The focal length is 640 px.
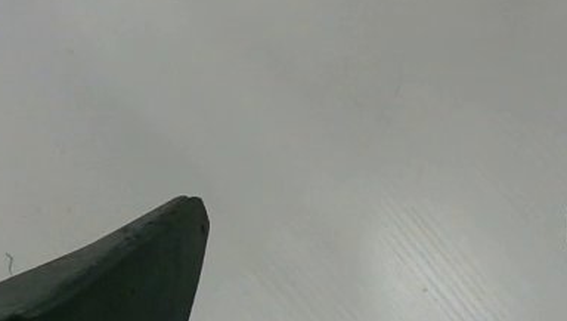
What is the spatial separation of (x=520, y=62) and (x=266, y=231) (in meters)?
0.188

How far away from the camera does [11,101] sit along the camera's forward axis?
1.280 ft

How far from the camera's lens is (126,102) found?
0.388 meters

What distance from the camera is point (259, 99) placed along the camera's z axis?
38.6 cm

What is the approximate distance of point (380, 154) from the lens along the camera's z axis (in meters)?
0.380

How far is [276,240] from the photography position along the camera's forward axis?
14.88 inches

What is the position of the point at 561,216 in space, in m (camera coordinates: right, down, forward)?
(0.171, 0.035, 0.373)

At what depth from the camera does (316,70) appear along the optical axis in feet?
1.268

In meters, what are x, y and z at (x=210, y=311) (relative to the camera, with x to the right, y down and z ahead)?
(-0.039, 0.085, 0.376)

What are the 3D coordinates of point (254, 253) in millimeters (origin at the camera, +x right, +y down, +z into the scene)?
(-15, 53, 378)

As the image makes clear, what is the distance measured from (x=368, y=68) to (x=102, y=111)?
0.157m

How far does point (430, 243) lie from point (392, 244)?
0.023 meters

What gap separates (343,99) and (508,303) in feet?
0.518

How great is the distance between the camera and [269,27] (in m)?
0.390

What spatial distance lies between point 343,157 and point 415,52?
79 mm

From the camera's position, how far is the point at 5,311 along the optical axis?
0.289 ft

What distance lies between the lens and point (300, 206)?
14.93 inches
